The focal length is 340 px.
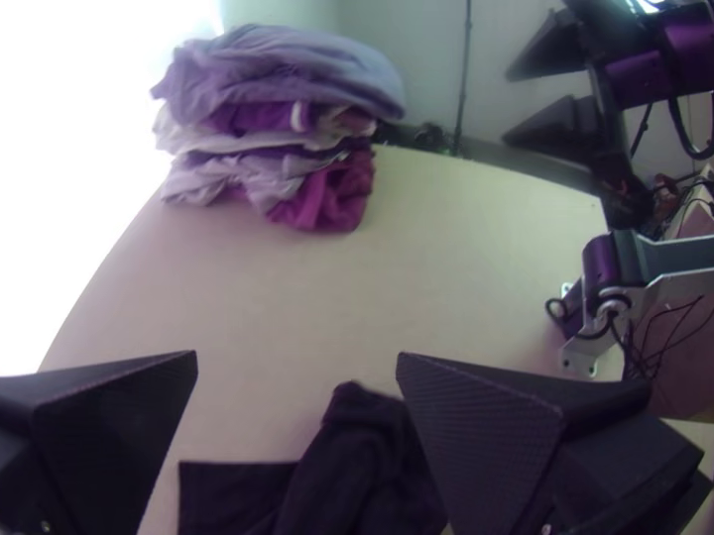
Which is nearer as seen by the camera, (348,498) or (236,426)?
(348,498)

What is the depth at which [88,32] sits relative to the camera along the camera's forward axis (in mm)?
359

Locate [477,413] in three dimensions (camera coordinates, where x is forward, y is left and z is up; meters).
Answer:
(0.069, -0.028, -0.032)

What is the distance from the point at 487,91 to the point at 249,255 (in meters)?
1.570

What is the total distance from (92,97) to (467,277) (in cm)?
68.3

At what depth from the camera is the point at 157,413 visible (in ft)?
0.230

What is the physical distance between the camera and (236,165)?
1.418 ft

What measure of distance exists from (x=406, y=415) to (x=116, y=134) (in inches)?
26.72

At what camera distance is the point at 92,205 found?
0.491 m

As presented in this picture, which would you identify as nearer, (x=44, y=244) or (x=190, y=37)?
(x=44, y=244)

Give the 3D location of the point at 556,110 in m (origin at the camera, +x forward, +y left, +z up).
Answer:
(0.175, -0.132, 0.098)

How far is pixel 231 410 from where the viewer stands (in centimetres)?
30.9

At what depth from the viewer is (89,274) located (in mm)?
415

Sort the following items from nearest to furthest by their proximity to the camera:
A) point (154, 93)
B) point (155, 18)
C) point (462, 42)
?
point (154, 93) < point (155, 18) < point (462, 42)

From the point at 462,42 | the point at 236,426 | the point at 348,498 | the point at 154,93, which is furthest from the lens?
the point at 462,42

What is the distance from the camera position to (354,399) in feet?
0.941

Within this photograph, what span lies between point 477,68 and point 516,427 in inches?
68.65

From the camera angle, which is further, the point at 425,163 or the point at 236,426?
the point at 425,163

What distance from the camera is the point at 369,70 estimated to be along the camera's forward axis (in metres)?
0.385

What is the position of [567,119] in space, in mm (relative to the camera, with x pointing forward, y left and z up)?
(171, -137, 91)

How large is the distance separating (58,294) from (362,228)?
0.493 meters

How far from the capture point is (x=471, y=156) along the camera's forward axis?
1.645m

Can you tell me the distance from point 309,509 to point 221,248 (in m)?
0.342
